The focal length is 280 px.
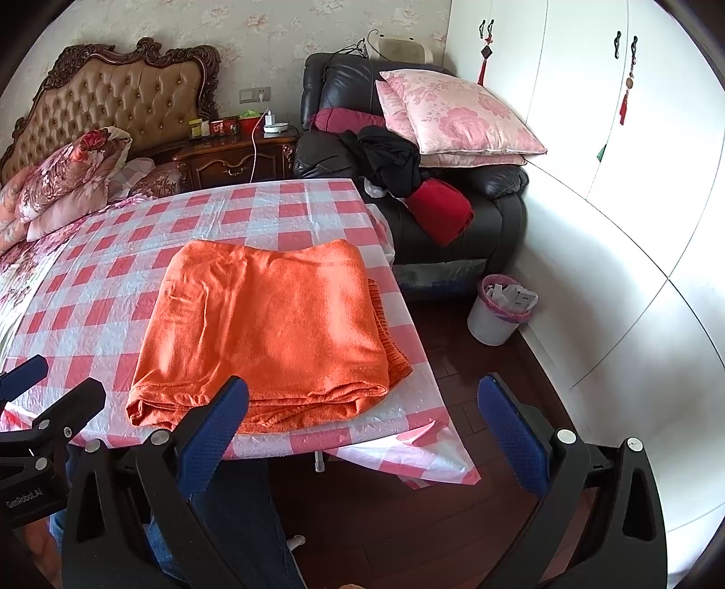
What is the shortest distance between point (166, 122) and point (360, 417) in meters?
1.737

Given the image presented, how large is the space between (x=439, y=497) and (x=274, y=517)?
62.6 centimetres

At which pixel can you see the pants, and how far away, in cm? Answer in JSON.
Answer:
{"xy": [268, 326], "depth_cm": 29.8}

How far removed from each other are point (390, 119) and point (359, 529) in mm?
1429

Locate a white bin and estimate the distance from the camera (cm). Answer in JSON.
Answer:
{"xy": [493, 317], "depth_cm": 98.0}

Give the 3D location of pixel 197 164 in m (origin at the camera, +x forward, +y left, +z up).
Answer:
(0.976, 0.751, 0.605)

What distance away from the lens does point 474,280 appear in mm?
1093

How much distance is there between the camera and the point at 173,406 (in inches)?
8.00

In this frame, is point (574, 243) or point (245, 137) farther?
point (245, 137)

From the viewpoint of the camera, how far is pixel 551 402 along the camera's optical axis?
92.1cm

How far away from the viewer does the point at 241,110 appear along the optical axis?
1.210 metres

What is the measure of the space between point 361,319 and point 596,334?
93.0cm

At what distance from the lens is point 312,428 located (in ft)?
0.797

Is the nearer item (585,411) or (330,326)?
(330,326)

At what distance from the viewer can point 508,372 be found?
1013 millimetres

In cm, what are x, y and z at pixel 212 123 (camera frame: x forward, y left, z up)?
(106.3, 78.8, 90.7)

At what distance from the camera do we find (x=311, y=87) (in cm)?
105.4

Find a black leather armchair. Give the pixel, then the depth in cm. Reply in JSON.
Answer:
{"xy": [495, 226], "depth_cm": 93.9}

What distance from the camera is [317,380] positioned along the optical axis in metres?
0.241

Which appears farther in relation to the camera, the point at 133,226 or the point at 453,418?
the point at 453,418
